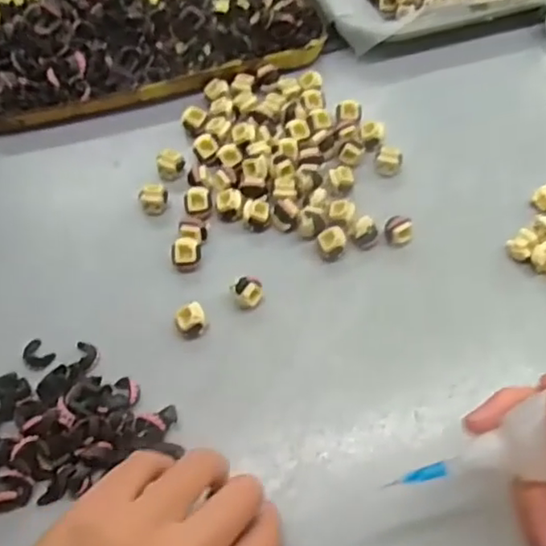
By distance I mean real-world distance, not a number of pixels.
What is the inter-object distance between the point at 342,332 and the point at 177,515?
0.470 feet

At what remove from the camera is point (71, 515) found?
0.22 metres

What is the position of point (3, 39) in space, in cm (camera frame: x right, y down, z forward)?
(-17.6, -15.2, 41.3)

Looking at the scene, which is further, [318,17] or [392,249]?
[318,17]

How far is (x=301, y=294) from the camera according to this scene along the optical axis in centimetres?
33.7

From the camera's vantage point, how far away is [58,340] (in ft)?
1.05

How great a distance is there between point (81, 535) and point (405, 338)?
7.43 inches

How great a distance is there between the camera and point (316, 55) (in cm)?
41.7

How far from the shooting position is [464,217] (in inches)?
14.19

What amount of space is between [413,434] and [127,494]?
0.466 feet

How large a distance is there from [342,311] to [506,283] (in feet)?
0.31

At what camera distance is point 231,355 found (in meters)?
0.32

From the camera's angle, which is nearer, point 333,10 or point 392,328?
point 392,328

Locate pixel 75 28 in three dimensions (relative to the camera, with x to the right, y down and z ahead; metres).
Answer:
(-0.130, -0.162, 0.419)

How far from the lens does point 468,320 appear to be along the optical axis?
0.33 meters

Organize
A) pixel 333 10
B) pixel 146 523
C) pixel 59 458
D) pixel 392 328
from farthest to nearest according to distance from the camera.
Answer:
pixel 333 10 → pixel 392 328 → pixel 59 458 → pixel 146 523

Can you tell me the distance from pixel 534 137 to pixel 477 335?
0.15 m

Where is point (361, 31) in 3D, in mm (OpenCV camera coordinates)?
(59, -158, 409)

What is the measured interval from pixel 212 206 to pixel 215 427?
0.13m

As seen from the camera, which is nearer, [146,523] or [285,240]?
[146,523]

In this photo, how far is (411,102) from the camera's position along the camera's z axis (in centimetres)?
41.0

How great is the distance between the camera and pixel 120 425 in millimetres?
290

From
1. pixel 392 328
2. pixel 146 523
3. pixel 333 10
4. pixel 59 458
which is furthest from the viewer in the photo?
pixel 333 10
